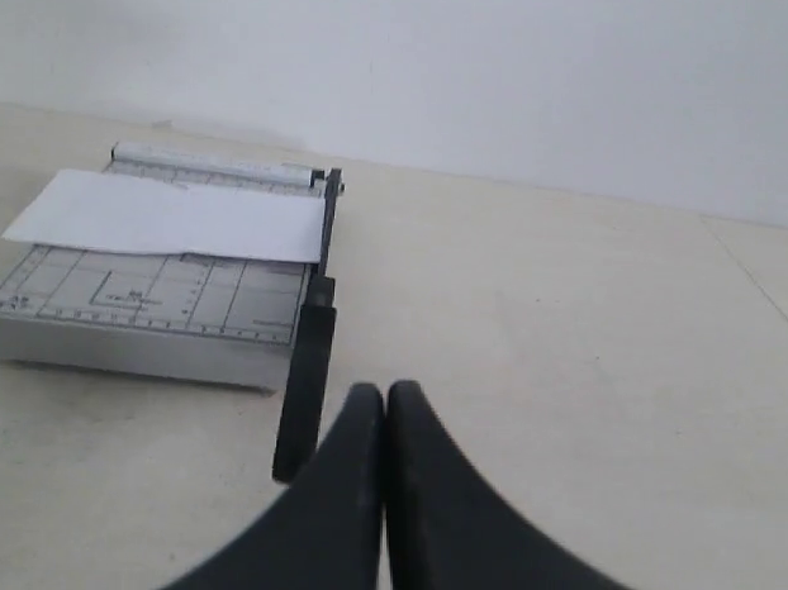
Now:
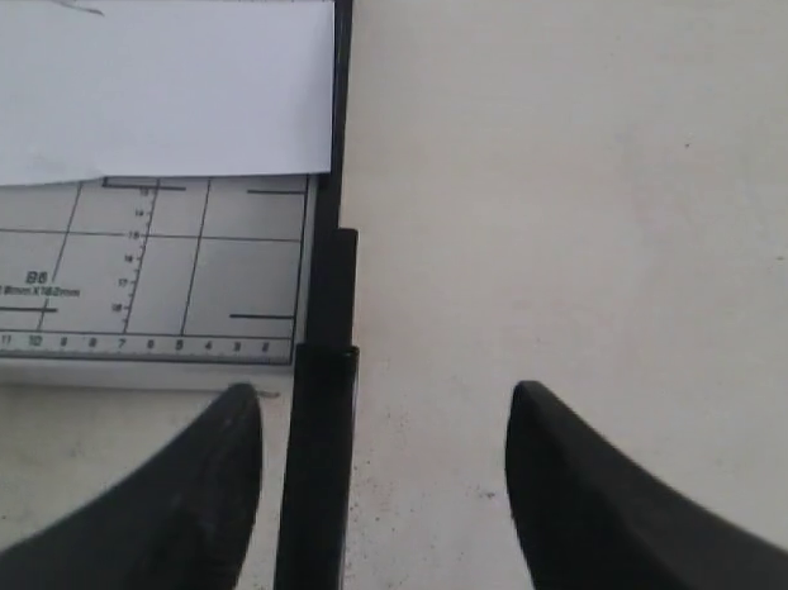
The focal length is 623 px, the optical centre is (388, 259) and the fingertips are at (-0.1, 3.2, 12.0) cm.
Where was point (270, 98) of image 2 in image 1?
[285, 231]
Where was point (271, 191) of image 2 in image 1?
[282, 272]
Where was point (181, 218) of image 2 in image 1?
[227, 278]
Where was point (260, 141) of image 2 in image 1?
[277, 249]
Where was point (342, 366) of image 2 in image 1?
[327, 316]
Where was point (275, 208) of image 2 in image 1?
[284, 279]
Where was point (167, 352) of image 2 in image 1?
[214, 333]
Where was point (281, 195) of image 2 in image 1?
[288, 275]
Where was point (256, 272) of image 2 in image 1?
[270, 305]
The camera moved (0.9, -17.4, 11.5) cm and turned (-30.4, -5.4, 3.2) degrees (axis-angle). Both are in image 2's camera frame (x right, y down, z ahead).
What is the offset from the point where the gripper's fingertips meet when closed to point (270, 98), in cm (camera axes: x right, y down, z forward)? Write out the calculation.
Match in image 1: (285, 231)
Lens distortion: small
Corrected for the turn = (285, 231) rotated by (30.4, 5.4, -3.2) degrees = (320, -137)
Parallax in y = -137 - 98 = -235 px
Pixels from centre = -137 - 259 = -396 px
Depth = (focal length · move down - pixels from centre · move ahead) / parallax = (623 · (-17.4) - (-396) · 11.5) / (-235) = (-10840.2 - (-4554)) / (-235) = -6286.2 / (-235) = 26.7 cm
Right of the camera = (x - centre x) · depth / focal length = (270 - 388) · 26.7 / 623 = -5.1 cm
Down from the camera = (y - centre y) · depth / focal length = (98 - 259) · 26.7 / 623 = -6.9 cm
Offset = (right, down, depth) - fingertips = (-5.1, -6.9, 26.7) - (-0.1, 3.2, 12.0) = (-5.0, -10.1, 14.7) cm
Between the fingers? no
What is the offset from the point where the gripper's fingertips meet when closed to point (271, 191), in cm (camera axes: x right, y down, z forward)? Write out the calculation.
Match in image 1: (282, 272)
Lens distortion: small
Corrected for the turn = (282, 272) rotated by (30.4, 5.4, -3.2) degrees = (323, -82)
Parallax in y = -82 - 191 = -273 px
Pixels from centre = -82 - 259 = -341 px
Depth = (focal length · move down - pixels from centre · move ahead) / parallax = (623 · (-17.4) - (-341) · 11.5) / (-273) = (-10840.2 - (-3921.5)) / (-273) = -6918.7 / (-273) = 25.3 cm
Right of the camera = (x - centre x) · depth / focal length = (271 - 388) · 25.3 / 623 = -4.8 cm
Down from the camera = (y - centre y) · depth / focal length = (191 - 259) · 25.3 / 623 = -2.8 cm
Offset = (right, down, depth) - fingertips = (-4.8, -2.8, 25.3) - (-0.1, 3.2, 12.0) = (-4.7, -6.0, 13.3) cm
Between the fingers? no
